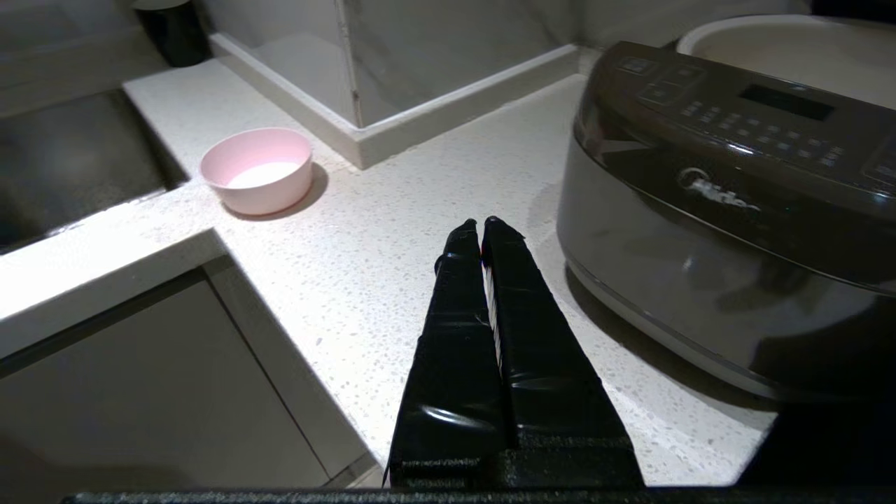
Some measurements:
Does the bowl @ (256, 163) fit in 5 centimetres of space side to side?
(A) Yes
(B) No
B
